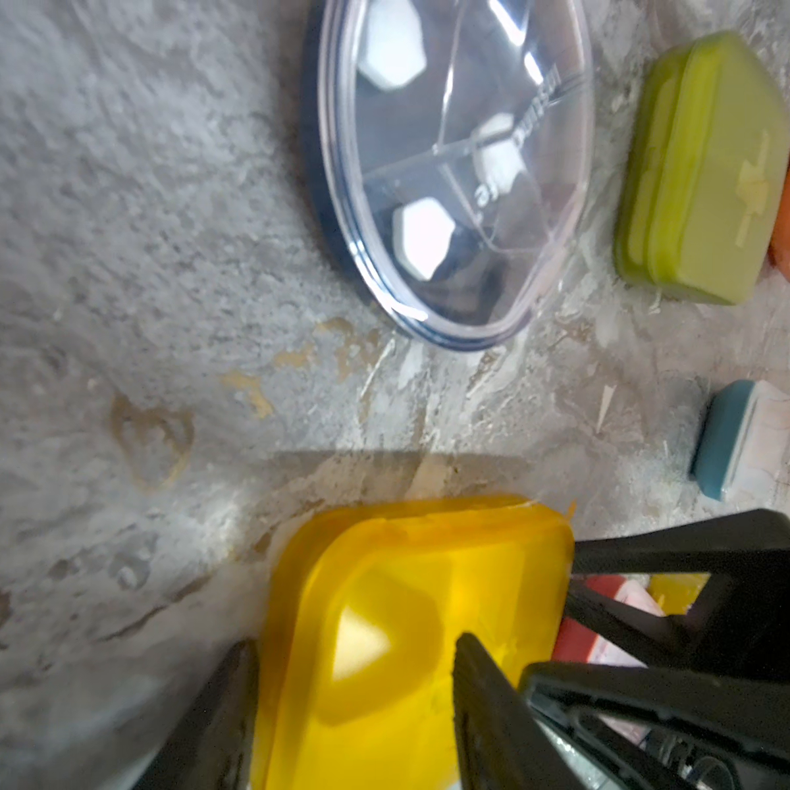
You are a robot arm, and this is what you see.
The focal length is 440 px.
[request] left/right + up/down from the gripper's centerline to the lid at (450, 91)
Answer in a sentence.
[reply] Move 0.7 inches to the right and 3.9 inches up.
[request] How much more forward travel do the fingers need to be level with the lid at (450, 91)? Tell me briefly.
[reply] 1.5 inches or so.
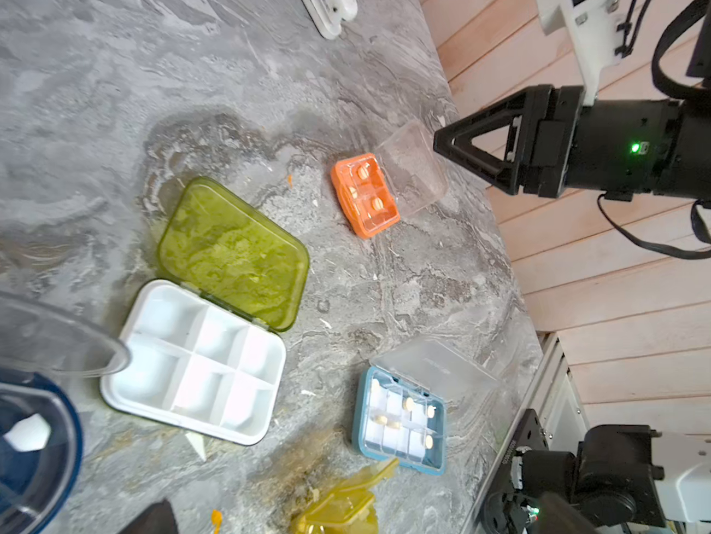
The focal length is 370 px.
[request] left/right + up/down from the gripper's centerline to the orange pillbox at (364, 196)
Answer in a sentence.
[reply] Move 0.4 inches to the right and 0.7 inches up.
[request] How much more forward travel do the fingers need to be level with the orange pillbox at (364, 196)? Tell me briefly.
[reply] 11.3 inches or so.
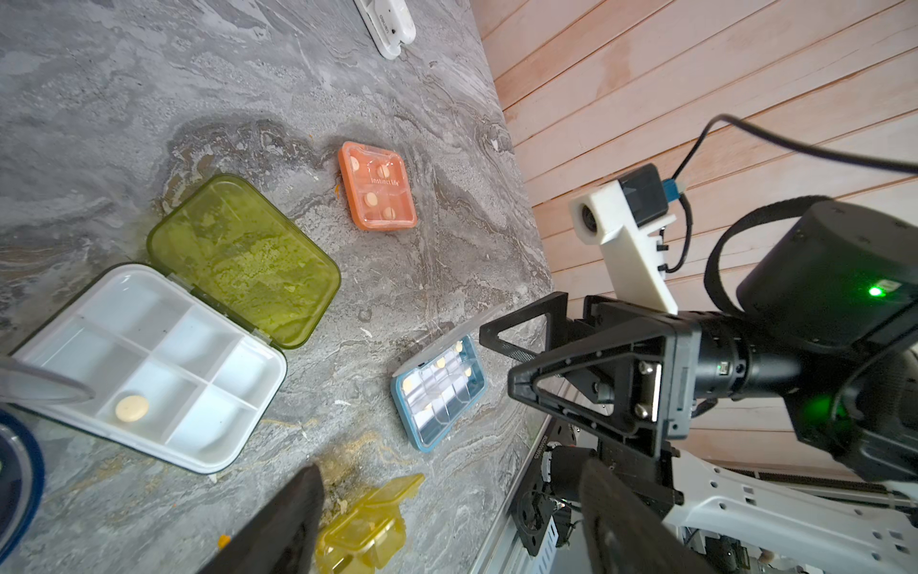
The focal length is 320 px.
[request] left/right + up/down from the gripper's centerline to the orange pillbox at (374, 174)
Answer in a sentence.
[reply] Move 2.6 inches to the left and 1.9 inches up.
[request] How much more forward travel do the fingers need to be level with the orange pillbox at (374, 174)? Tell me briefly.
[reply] 8.9 inches or so.
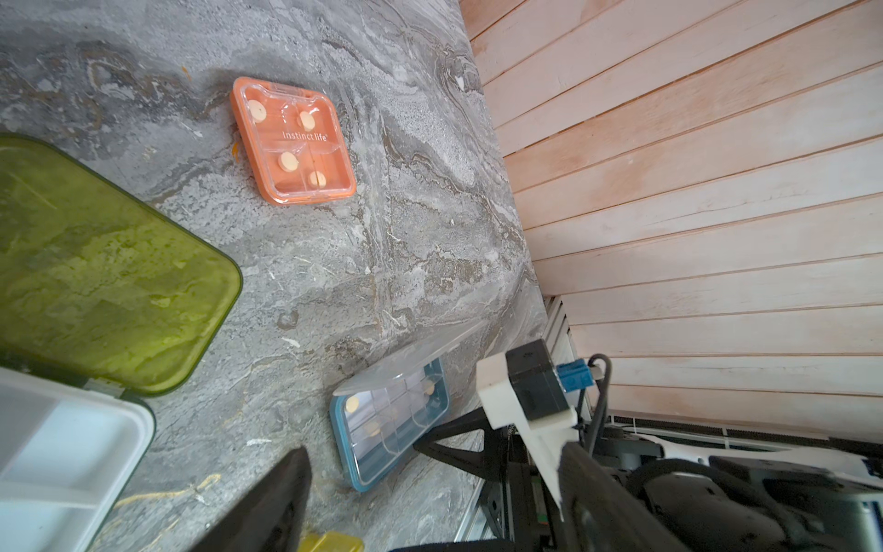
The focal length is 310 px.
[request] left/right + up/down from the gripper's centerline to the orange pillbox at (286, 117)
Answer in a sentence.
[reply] Move 3.6 inches to the left and 3.4 inches up.
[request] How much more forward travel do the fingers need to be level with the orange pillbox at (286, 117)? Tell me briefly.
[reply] 6.0 inches or so.
